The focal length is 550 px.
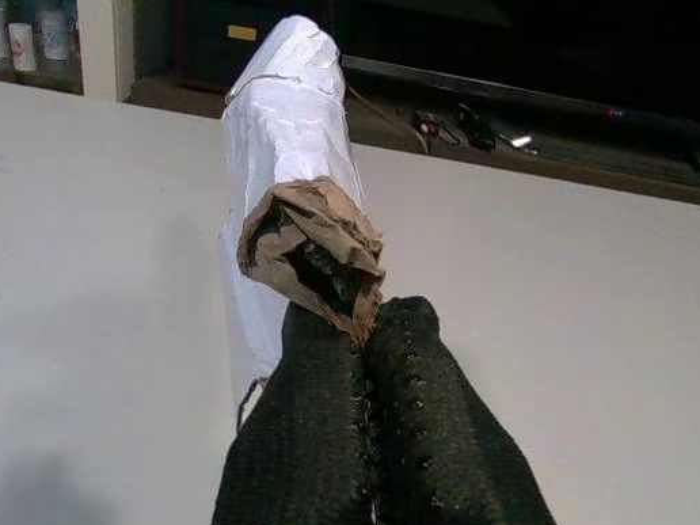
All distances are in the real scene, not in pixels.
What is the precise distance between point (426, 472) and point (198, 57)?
3.100 ft

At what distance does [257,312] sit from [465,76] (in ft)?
3.20

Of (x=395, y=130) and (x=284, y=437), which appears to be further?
(x=395, y=130)

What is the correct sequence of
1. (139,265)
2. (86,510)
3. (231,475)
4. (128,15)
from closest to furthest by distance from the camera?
(231,475) → (86,510) → (139,265) → (128,15)

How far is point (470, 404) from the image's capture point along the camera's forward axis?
6.8 cm

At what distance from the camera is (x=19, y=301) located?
0.919 feet

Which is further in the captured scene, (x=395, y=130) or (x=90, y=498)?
(x=395, y=130)

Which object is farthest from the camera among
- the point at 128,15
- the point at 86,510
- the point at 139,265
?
the point at 128,15

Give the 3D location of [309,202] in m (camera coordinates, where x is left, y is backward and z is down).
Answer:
(0.006, -0.084, -0.009)

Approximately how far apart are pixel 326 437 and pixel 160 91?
966 mm

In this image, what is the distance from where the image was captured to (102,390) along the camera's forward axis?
245mm

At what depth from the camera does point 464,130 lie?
3.150 feet

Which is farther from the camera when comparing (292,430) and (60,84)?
(60,84)

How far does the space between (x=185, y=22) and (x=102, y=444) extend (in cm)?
81.2

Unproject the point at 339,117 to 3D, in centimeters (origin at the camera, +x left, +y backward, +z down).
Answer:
(0.3, -14.7, -3.8)

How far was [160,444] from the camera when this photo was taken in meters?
0.23

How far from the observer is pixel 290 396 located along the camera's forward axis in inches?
2.61

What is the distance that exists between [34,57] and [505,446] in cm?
110.3

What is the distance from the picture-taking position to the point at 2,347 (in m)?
0.26

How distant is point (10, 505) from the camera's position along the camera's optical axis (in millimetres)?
195

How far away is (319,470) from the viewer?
5.7 centimetres

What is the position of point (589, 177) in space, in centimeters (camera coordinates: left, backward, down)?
(-37.5, -89.0, -13.3)

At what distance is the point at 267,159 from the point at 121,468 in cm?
17.2
